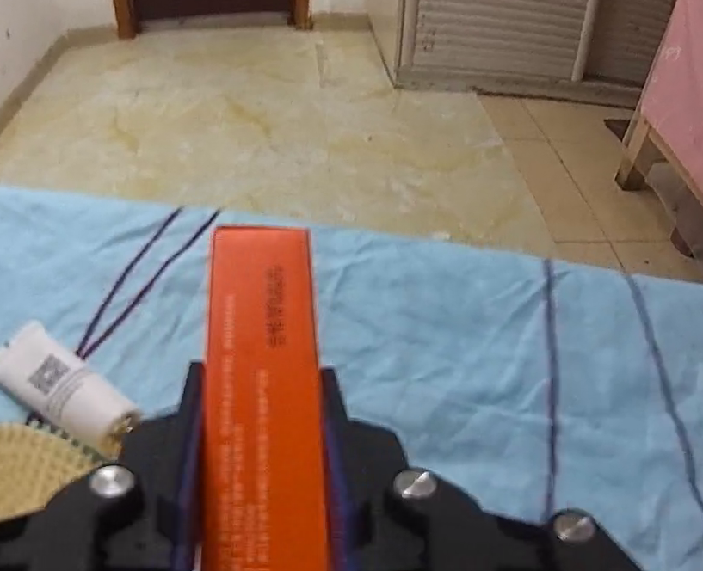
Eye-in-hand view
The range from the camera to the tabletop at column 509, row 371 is seven inches.
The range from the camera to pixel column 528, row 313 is eight inches.
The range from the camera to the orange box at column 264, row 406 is four inches.
